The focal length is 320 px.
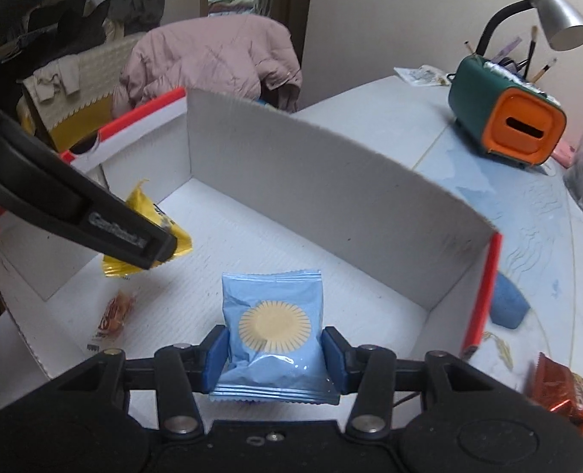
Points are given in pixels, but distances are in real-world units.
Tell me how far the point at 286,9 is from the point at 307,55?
154.5cm

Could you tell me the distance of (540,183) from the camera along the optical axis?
0.451 m

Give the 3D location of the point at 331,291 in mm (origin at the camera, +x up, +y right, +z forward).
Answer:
(-44, 32, 255)

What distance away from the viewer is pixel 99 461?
37 millimetres

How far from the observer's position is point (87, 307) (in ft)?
0.703

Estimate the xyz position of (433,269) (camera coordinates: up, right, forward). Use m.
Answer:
(-0.024, 0.108, 0.225)

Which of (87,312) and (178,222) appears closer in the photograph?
(87,312)

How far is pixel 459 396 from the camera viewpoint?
0.060m

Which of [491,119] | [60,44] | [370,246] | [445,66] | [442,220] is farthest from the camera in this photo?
[60,44]

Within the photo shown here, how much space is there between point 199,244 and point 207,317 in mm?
72

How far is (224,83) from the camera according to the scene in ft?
2.376

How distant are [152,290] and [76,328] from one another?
7.3 centimetres

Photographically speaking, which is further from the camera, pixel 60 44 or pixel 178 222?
pixel 60 44

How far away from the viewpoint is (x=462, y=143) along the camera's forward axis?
0.473 metres

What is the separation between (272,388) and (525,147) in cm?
56.7

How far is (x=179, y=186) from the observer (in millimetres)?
312

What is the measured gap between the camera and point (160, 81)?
0.739 meters

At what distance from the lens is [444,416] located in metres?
0.053

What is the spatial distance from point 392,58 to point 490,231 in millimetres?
950

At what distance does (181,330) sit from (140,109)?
0.175 meters

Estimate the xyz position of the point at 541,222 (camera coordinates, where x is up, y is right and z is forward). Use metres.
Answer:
(0.029, 0.380, 0.372)

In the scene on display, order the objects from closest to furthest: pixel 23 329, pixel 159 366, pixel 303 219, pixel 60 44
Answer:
1. pixel 159 366
2. pixel 23 329
3. pixel 303 219
4. pixel 60 44
